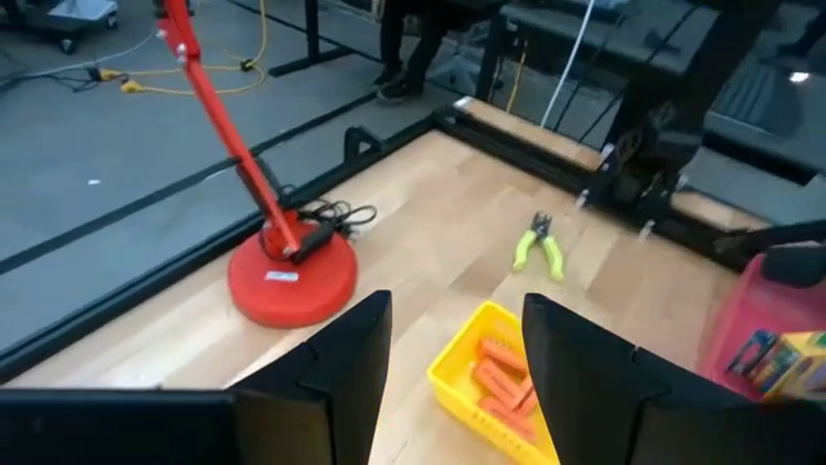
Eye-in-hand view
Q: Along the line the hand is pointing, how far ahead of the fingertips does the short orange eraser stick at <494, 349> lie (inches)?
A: 11.0in
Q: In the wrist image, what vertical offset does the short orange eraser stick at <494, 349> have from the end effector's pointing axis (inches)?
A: 8.1in down
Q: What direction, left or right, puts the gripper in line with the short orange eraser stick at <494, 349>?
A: right
